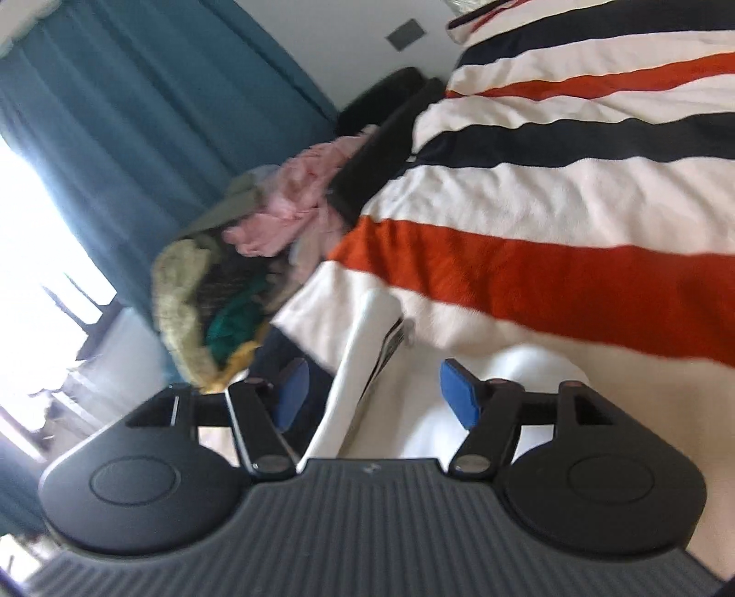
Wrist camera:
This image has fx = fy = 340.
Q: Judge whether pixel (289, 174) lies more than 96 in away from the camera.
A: nope
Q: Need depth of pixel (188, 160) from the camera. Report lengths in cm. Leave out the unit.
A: 121.5
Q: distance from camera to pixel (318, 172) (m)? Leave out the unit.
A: 1.084
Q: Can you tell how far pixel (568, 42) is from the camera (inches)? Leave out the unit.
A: 16.2
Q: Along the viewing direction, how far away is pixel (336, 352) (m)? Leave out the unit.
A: 0.322
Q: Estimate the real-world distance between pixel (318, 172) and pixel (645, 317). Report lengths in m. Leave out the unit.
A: 1.068
